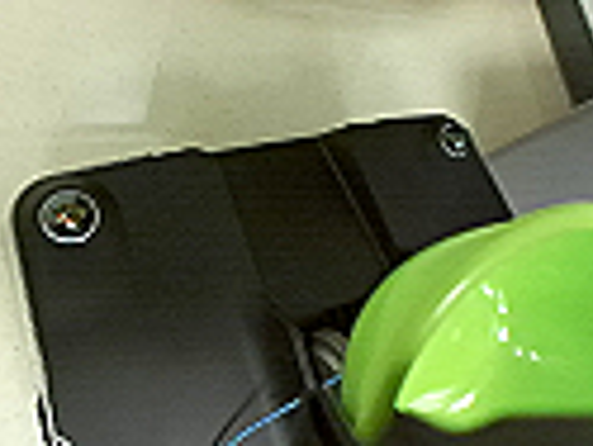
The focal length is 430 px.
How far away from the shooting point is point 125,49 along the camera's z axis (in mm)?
793

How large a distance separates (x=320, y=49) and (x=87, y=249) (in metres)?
0.75

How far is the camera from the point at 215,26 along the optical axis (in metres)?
0.89

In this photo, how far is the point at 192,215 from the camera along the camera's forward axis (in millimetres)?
460

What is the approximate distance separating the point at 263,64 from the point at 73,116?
1.309ft

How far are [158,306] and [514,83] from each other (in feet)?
3.94

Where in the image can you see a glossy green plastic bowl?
[509,334]

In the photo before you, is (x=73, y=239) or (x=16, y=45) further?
(x=16, y=45)

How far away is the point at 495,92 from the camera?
3.926ft

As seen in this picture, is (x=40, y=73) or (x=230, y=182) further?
(x=40, y=73)

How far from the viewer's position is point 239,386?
41.2 centimetres

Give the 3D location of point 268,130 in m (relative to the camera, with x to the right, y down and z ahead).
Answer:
(-0.059, -0.189, 0.878)

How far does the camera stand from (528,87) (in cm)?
125.9

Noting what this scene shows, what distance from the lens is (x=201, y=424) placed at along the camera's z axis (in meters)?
0.39

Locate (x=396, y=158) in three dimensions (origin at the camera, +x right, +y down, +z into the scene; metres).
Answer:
(0.137, -0.089, 0.609)

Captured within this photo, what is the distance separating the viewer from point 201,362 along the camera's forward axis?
1.349 ft

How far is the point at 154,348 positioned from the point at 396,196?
0.36 metres

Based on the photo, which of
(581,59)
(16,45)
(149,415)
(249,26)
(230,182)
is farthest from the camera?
(581,59)
